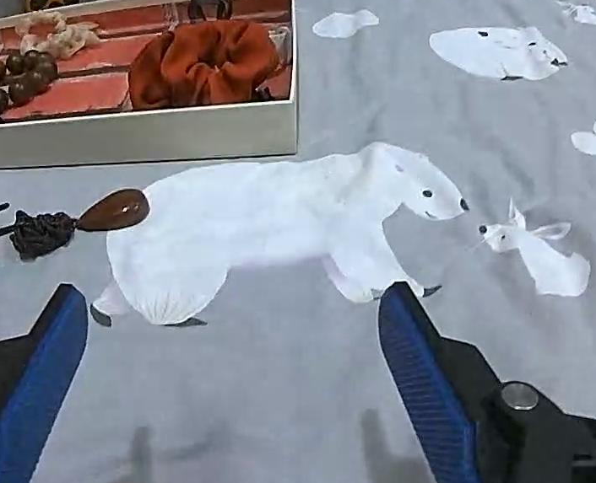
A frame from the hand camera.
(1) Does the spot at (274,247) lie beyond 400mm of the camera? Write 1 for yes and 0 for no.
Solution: 0
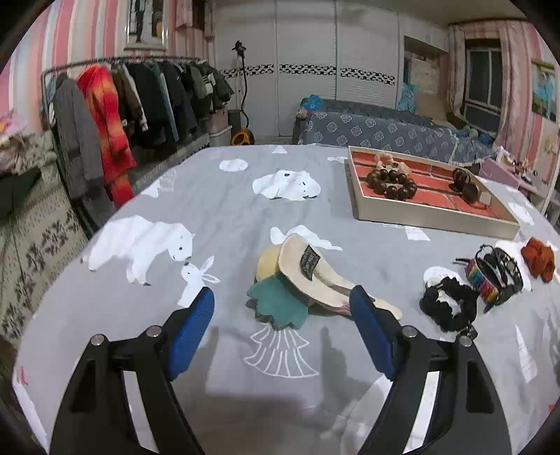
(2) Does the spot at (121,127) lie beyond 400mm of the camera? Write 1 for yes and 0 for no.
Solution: 1
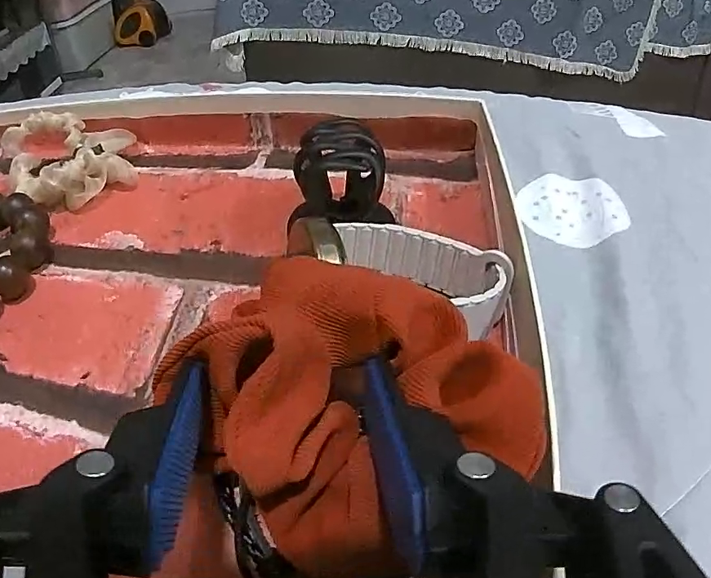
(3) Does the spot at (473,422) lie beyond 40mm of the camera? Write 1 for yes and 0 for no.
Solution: 1
